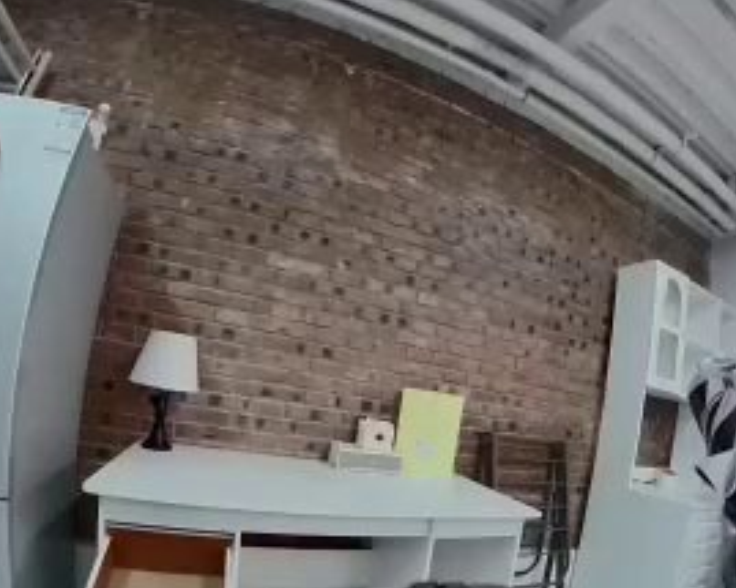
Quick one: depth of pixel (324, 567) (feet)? 4.2 ft
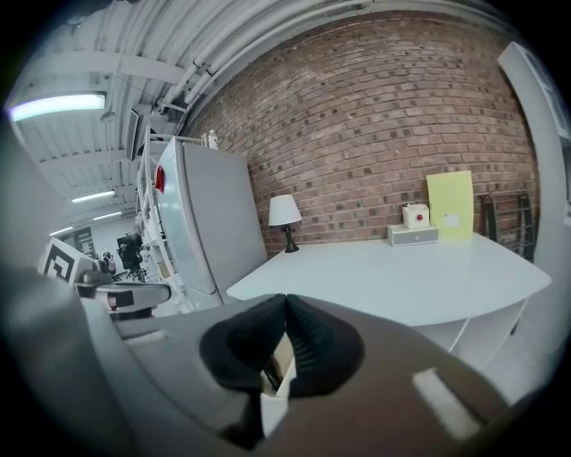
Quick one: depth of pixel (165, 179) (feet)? 2.0 ft
